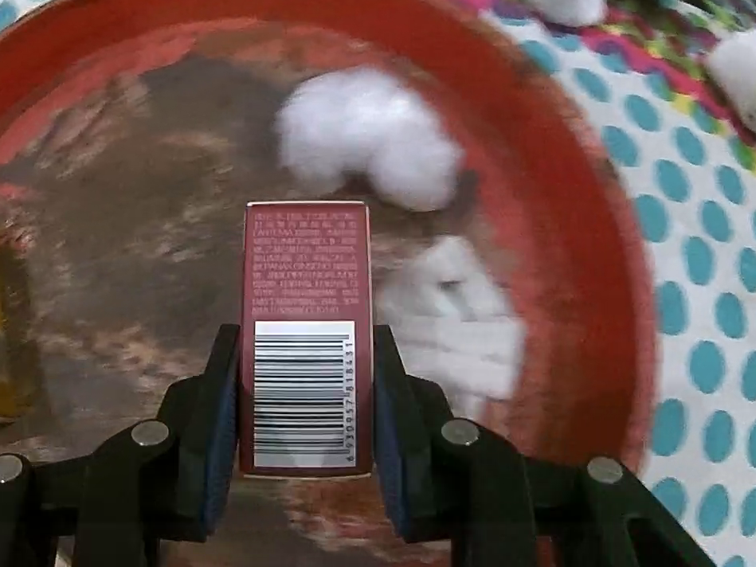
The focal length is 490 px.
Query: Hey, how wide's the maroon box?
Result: 2.7 cm
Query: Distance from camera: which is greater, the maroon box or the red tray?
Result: The red tray
